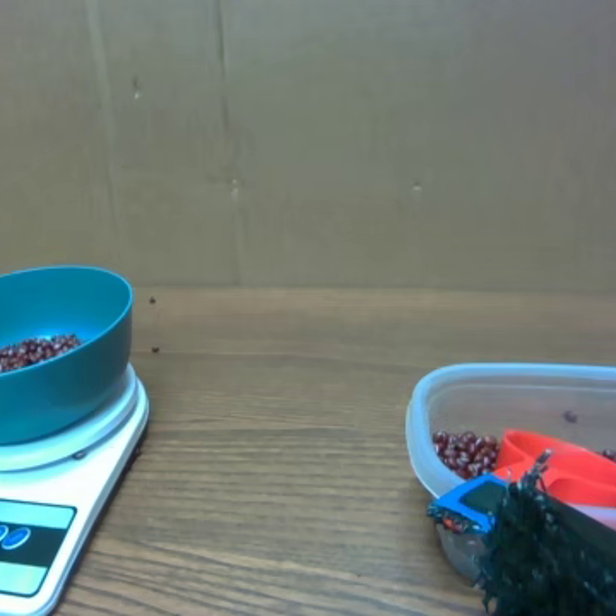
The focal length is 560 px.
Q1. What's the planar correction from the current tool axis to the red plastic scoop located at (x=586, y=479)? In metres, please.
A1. You'd move 0.18 metres to the right and 0.13 metres down.

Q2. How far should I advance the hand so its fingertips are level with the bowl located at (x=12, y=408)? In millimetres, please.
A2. 198 millimetres or so.

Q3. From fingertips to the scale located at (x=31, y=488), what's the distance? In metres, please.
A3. The scale located at (x=31, y=488) is 0.28 metres away.

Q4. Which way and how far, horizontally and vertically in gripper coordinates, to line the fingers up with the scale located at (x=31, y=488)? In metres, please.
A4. In the end effector's frame, pointing the fingers straight at the scale located at (x=31, y=488) calls for a shift of 0.12 metres to the left and 0.17 metres down.

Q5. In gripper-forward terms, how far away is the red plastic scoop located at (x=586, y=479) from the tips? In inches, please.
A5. 6 inches or so.

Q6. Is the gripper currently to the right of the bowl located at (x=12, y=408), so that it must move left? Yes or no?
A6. yes

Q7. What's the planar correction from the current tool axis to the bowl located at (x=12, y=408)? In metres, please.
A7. To line the gripper up with the bowl located at (x=12, y=408) in its own frame, it should move 0.13 metres to the left and 0.12 metres down.

